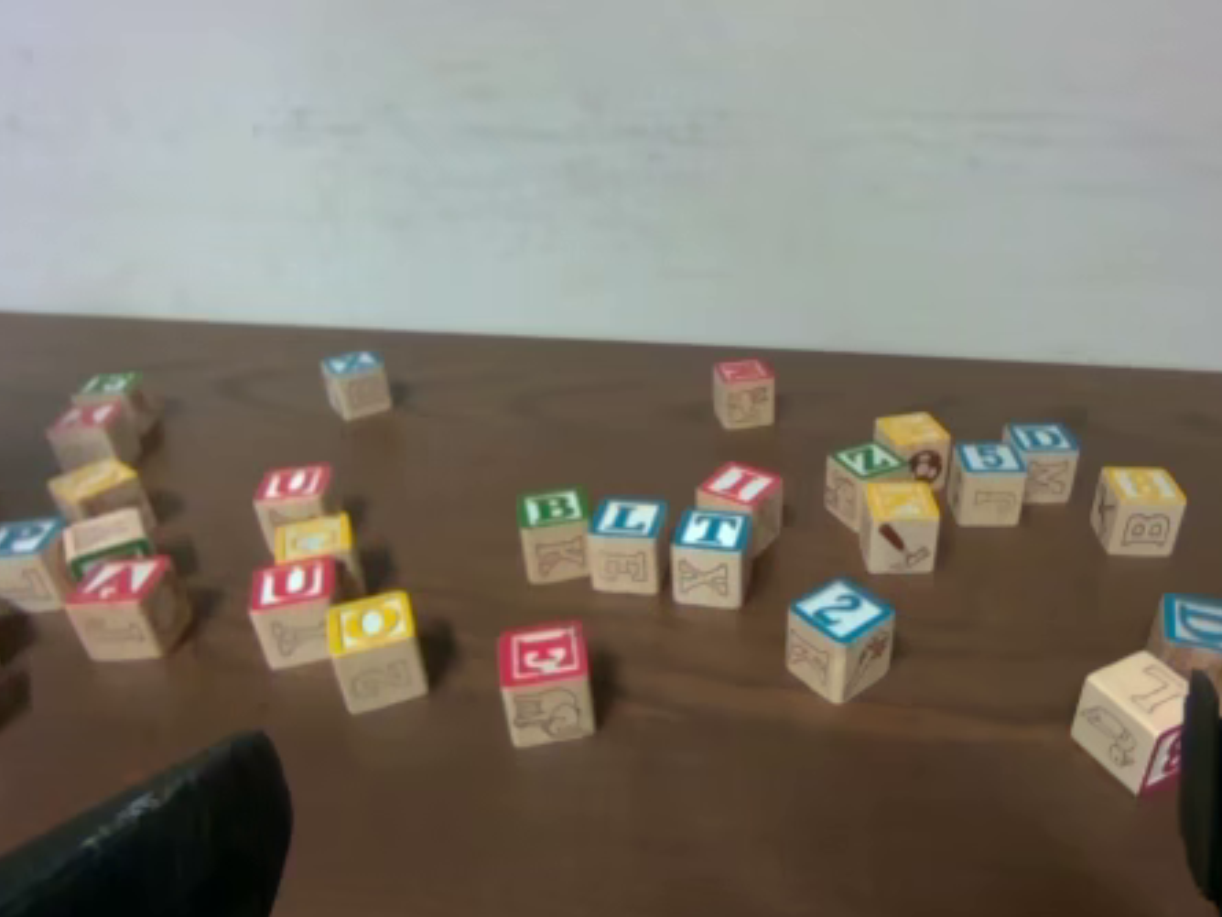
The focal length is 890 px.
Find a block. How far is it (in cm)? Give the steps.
Location: (545, 654)
Edge pixels: (538, 628), (555, 739)
Apparent span = √((555 − 538)² + (739 − 628)²) = 112 px
Actual span ≈ 4.0 cm
Depth = focal length × actual span ÷ apparent span = 890 × 4.0 ÷ 112 = 31.8 cm
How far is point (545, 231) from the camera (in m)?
0.61
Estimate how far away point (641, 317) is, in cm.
62.8
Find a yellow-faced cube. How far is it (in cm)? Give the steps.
Location: (1140, 503)
Edge pixels: (1138, 468), (1138, 555)
Apparent span = 555 − 468 = 87 px
Actual span ≈ 4.1 cm
Depth = focal length × actual span ÷ apparent span = 890 × 4.1 ÷ 87 = 41.9 cm
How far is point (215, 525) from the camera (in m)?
0.44
